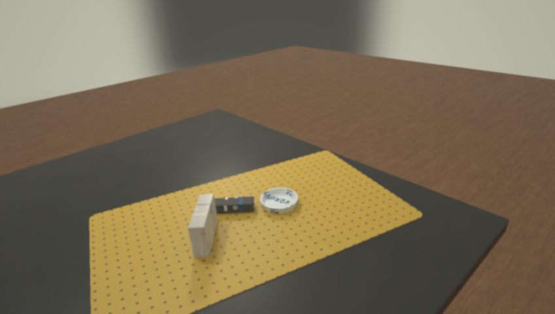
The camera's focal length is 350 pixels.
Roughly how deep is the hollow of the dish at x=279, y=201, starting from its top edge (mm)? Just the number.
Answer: 10
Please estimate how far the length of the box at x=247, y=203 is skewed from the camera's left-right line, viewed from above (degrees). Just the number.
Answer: 1
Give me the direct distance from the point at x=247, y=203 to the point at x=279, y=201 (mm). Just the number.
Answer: 64
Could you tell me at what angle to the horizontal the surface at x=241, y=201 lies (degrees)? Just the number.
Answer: 2
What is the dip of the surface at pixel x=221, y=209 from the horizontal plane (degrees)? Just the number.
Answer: 90
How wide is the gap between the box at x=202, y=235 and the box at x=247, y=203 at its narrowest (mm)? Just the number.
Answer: 19
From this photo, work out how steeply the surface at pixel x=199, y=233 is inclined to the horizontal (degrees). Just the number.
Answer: 90
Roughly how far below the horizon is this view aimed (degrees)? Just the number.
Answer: 27
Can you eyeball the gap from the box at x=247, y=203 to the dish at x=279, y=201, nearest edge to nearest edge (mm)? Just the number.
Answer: 12
